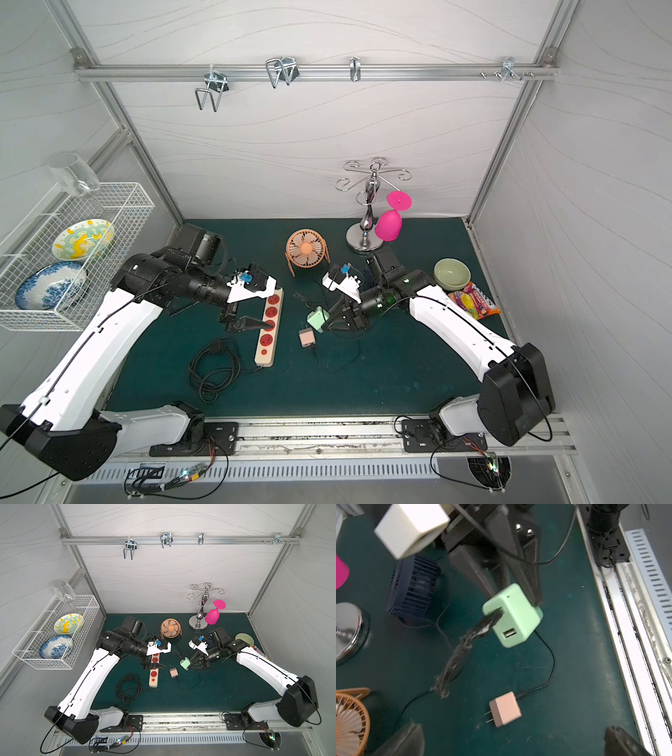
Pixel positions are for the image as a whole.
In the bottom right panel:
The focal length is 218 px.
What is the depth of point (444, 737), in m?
0.38
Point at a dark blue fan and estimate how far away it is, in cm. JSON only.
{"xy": [415, 588], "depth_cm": 40.2}
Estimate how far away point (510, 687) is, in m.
0.40
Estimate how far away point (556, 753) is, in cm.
34.6
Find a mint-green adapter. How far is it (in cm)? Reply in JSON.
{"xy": [514, 616], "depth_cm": 16.4}
